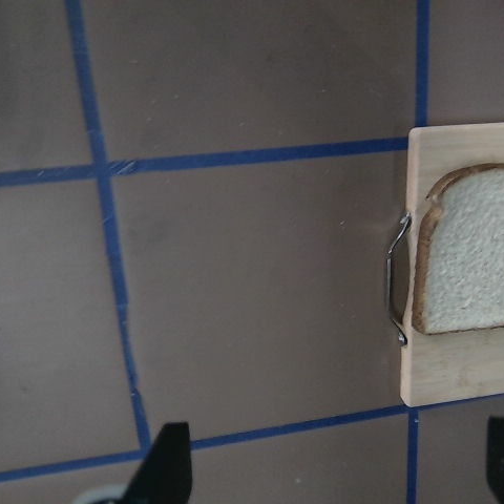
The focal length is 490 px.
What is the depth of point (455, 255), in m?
0.383
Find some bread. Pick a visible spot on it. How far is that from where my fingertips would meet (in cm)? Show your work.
Where the fingertips would meet: at (335, 427), depth ≈ 16.0 cm
Bread: at (482, 233), depth ≈ 38.1 cm
Forward = object depth - fingertip depth = 38.1 - 16.0 = 22.1 cm
Right of the fingertips ≈ 13.1 cm
Down from the fingertips ≈ -7.2 cm
Straight-line distance = sqrt(forward^2 + right^2 + down^2) = sqrt(22.1^2 + 13.1^2 + (-7.2)^2) = 26.7 cm
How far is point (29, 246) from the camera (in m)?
0.348
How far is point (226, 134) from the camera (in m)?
0.349
